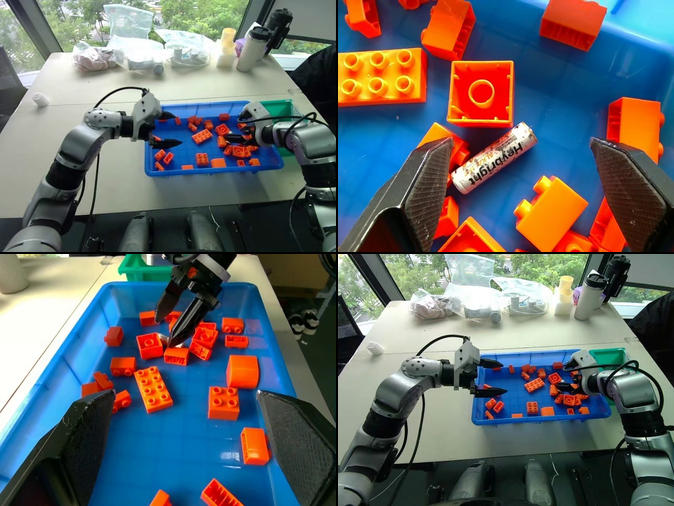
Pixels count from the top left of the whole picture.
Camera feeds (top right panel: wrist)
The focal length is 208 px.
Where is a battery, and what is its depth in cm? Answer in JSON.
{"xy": [494, 158], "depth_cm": 11.2}
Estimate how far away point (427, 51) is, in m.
0.14
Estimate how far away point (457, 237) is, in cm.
10.9
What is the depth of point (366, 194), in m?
0.13
